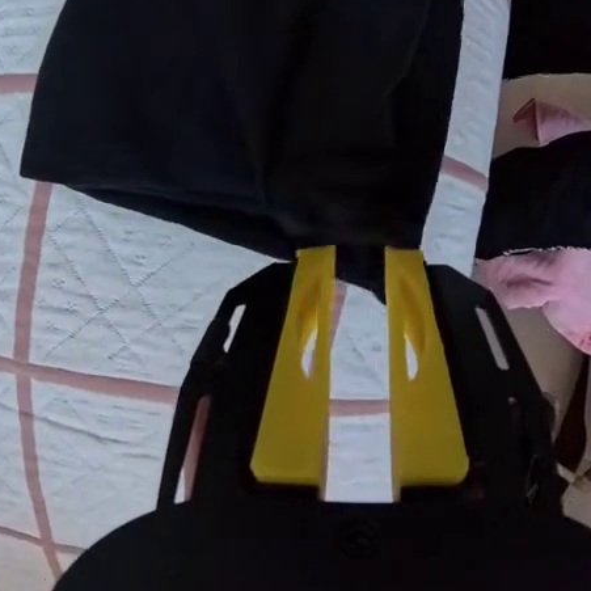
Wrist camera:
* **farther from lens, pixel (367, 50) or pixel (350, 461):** pixel (350, 461)
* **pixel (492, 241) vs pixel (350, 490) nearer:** pixel (350, 490)
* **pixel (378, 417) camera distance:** 22.5 cm
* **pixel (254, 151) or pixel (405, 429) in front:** pixel (405, 429)
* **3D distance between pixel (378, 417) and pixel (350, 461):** 3.6 cm
